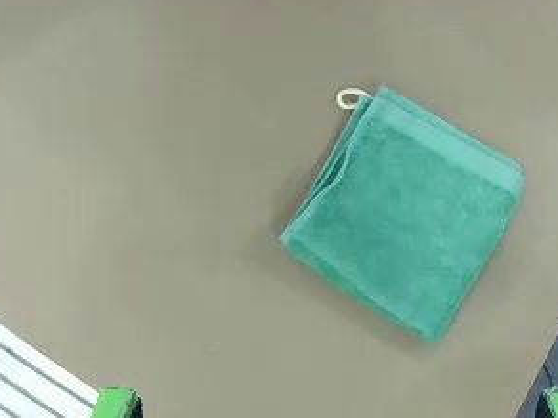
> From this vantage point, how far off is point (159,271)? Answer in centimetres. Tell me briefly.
Looking through the camera, point (159,271) is about 61.5 cm away.
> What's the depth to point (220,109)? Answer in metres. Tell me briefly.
From the viewpoint of this photo, point (220,109) is 0.643 m away.
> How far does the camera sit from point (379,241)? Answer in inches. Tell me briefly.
The z-distance from the camera to point (379,241) is 23.4 in.
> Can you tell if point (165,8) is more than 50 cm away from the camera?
yes
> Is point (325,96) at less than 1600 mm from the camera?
yes
